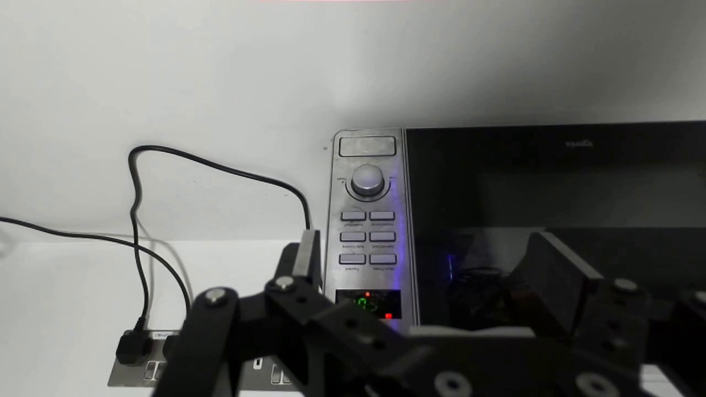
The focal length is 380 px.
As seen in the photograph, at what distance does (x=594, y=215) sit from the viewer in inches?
13.59

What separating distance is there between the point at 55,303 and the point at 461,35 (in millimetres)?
774

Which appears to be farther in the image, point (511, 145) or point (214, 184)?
point (214, 184)

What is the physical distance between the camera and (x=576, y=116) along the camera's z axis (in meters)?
0.410

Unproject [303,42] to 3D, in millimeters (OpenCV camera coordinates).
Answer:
(-40, -141, 342)

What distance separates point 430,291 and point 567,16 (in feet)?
0.845

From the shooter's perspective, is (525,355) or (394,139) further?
(394,139)

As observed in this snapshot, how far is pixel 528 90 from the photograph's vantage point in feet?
1.255

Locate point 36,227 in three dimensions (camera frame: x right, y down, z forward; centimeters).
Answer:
(-55.3, 5.3, 67.2)

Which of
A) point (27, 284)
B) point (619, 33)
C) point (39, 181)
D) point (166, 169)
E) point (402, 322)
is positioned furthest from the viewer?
point (27, 284)

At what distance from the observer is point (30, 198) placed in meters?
0.592

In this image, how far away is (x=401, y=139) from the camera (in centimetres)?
40.4

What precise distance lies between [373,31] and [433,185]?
6.02 inches

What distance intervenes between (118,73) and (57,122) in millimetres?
133

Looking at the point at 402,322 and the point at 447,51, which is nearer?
the point at 402,322

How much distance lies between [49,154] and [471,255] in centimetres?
53.6

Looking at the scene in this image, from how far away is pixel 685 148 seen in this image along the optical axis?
377 mm

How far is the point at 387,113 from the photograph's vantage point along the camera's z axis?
0.417 metres

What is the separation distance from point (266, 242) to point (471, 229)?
43.6 cm

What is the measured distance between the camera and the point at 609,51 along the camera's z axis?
34.1cm

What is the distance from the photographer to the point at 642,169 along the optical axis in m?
0.367

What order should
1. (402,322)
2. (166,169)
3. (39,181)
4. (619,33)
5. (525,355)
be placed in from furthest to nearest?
(39,181) → (166,169) → (619,33) → (402,322) → (525,355)

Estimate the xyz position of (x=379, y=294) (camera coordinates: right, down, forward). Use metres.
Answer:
(0.027, 0.081, 0.316)
